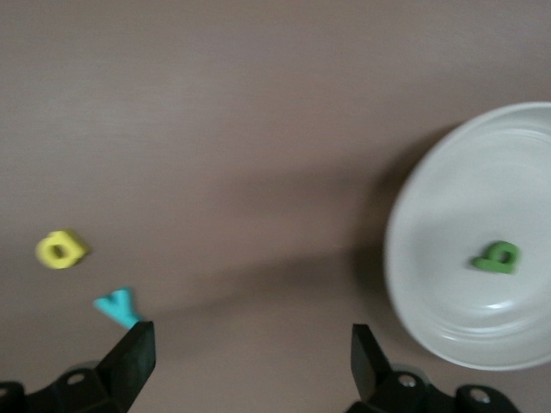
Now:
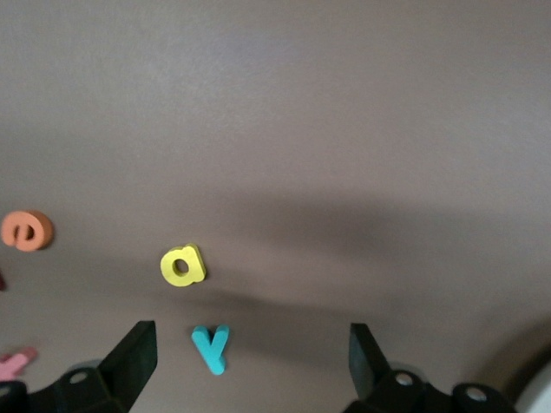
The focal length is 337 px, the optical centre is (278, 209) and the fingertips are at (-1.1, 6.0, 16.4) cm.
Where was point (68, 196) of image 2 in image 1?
out of view
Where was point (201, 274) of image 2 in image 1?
[83, 251]
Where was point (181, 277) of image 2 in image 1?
[64, 259]
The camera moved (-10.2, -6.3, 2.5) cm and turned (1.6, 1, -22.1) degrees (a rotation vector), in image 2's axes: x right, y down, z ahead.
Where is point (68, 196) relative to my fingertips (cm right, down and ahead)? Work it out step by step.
In image 1: out of view, so can't triangulate
Depth by eye ~ 20.9 cm
Right of the camera ~ -13.2 cm
Down from the camera ~ -0.8 cm
Offset = (right, down, depth) - fingertips = (-13.2, -0.8, 20.9) - (-1.1, 6.0, 16.4) = (-12.1, -6.8, 4.5) cm
Is that point where the fingertips would close? no
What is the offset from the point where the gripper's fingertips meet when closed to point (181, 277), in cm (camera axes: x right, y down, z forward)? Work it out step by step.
In image 1: (64, 259)
Lens distortion: small
With the camera's turn undone = (64, 259) rotated by (-1.6, -1, 22.1) degrees = (51, 182)
Disparity in x = 51 - 181 = -130 px
Pixels from centre = 51 - 278 = -227 px
Depth = (focal length * move right - pixels from centre * move ahead) / disparity = (337 * (-10.2) - (-227) * 2.5) / (-130) = (-3437.4 - (-567.5)) / (-130) = -2869.9 / (-130) = 22.1 cm
Right of the camera = (x - centre x) * depth / focal length = (181 - 278) * 22.1 / 337 = -6.4 cm
Down from the camera = (y - centre y) * depth / focal length = (277 - 209) * 22.1 / 337 = 4.5 cm
Offset = (right, down, depth) - fingertips = (-6.4, 4.5, 22.1) - (-1.1, 6.0, 16.4) = (-5.3, -1.5, 5.7) cm
Is that point where the fingertips would close? no
